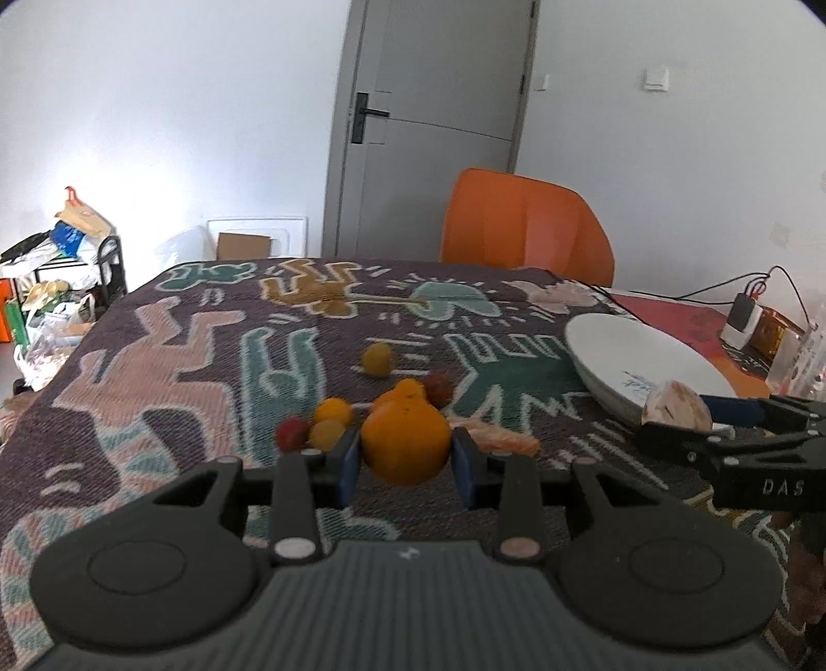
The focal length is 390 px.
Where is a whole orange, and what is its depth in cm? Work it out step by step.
Location: (406, 436)
Opposite edges: (361, 441), (450, 441)
Size in the image = 450 - 361 = 89 px
Real size ~ 3.0 cm
Depth = focal length * real size / size in the image = 390 * 3.0 / 89 = 13.1 cm
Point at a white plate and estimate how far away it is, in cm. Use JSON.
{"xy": [620, 357], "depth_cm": 37.7}
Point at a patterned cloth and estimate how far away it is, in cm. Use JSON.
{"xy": [196, 364], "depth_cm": 28.1}
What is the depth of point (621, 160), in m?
1.056
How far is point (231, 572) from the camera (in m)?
0.049
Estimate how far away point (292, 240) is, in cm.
162.3
